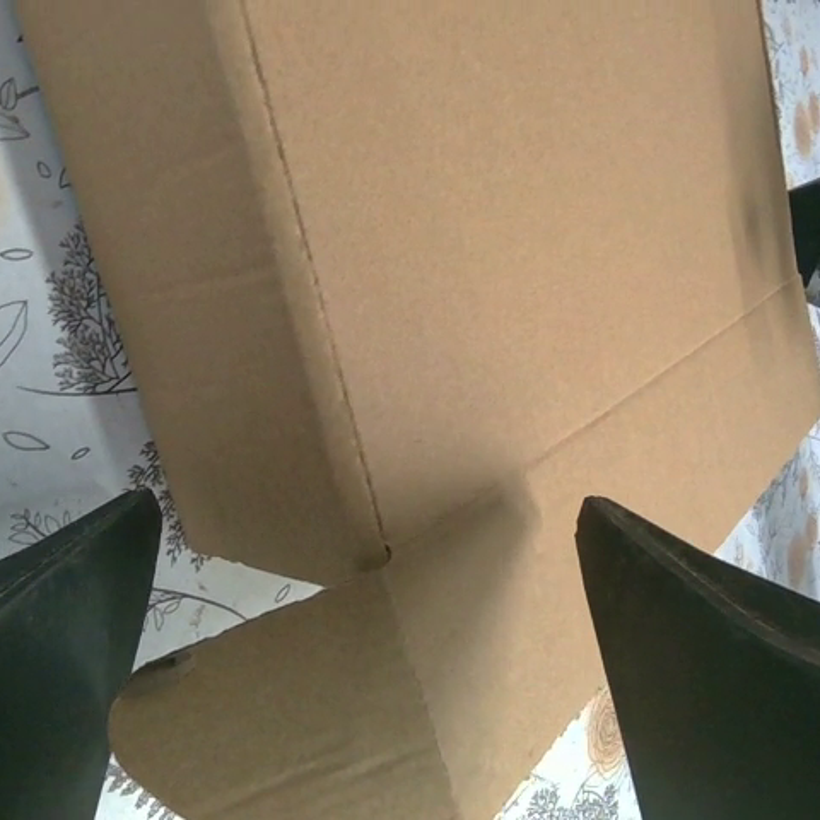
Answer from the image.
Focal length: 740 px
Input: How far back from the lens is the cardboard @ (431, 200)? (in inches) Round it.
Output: about 6 inches
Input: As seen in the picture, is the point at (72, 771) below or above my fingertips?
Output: below
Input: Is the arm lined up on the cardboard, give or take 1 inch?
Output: no
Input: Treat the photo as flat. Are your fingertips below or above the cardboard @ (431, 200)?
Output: below
